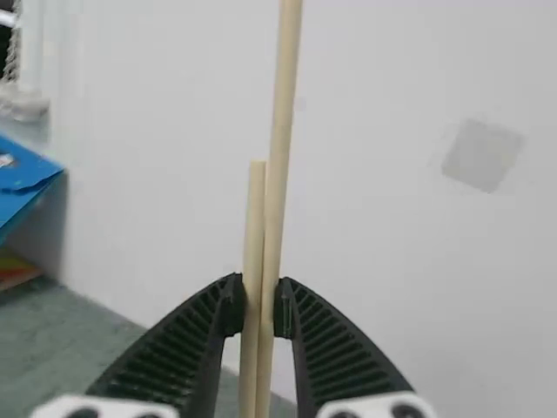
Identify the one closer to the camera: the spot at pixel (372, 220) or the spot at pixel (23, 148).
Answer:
spot at pixel (372, 220)
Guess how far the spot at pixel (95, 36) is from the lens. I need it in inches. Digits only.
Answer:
19.0
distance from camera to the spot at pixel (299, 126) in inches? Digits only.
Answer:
16.8
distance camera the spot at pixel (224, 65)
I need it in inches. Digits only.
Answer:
17.3
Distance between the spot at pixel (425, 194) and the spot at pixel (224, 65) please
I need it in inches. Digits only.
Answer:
10.2
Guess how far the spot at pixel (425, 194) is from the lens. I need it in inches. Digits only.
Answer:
15.7
